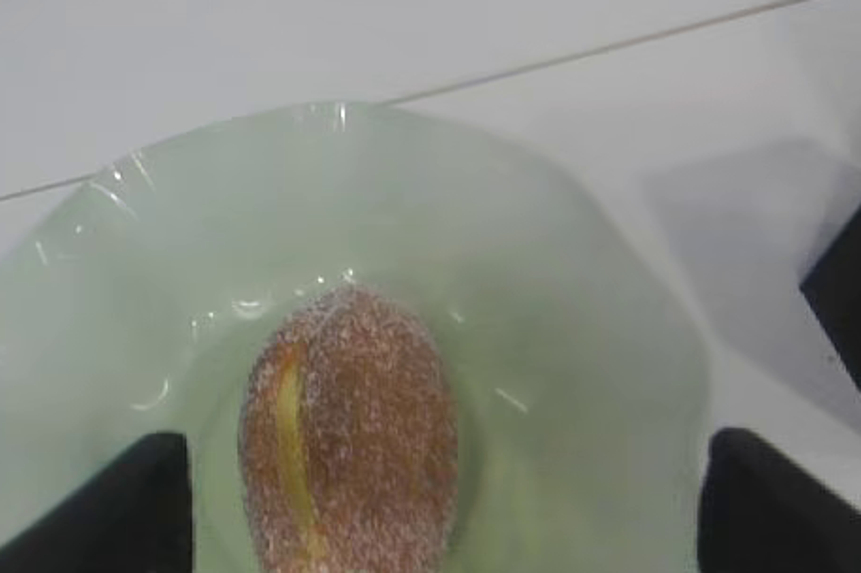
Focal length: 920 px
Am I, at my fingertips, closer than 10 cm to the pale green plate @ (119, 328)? No
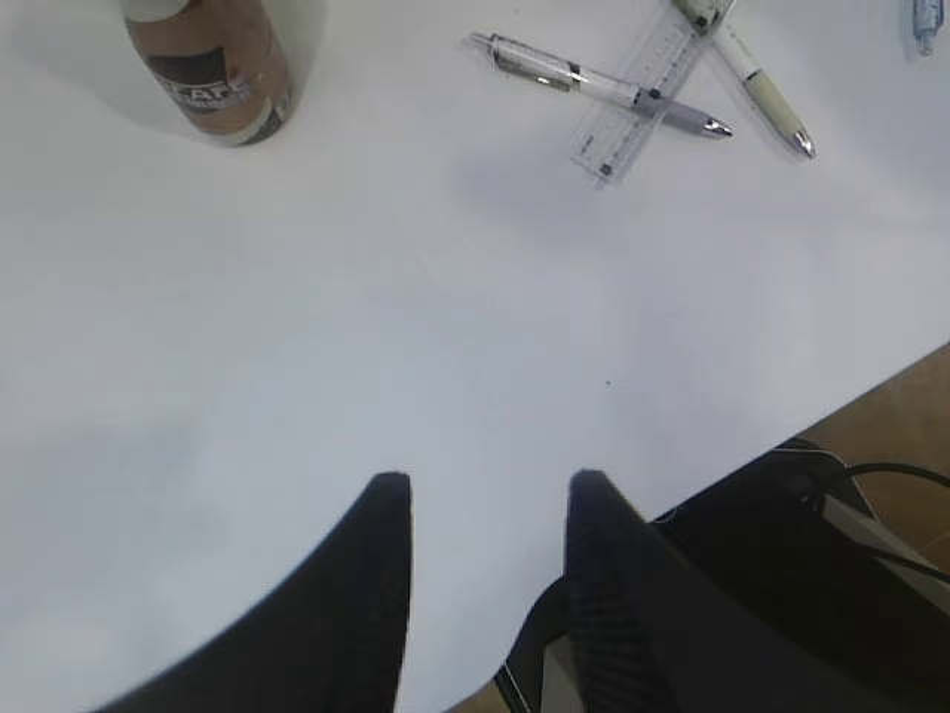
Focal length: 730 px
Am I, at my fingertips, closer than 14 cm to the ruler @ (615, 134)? No
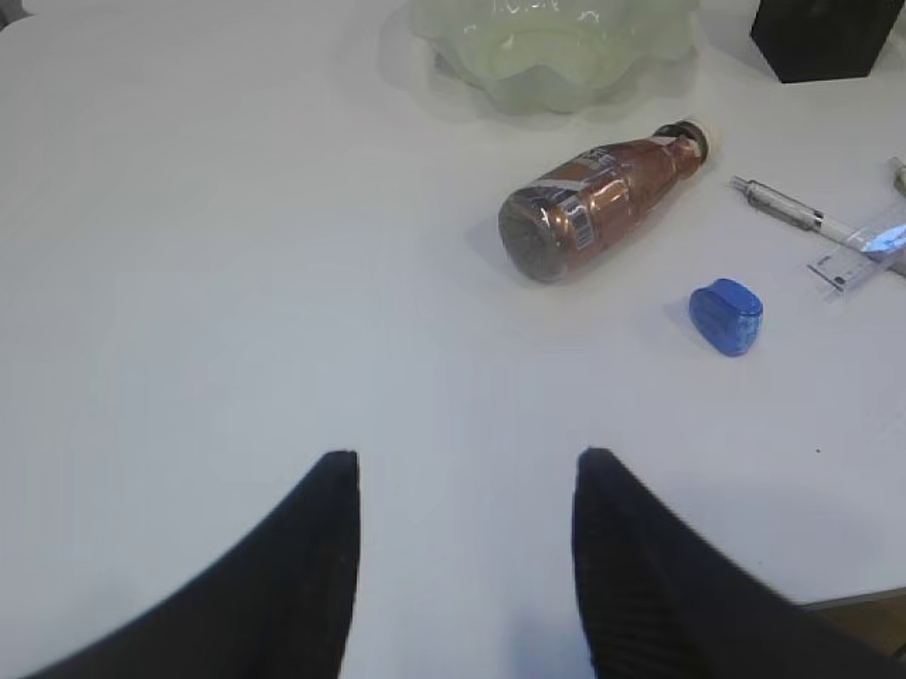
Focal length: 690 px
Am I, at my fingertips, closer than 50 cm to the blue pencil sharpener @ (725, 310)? Yes
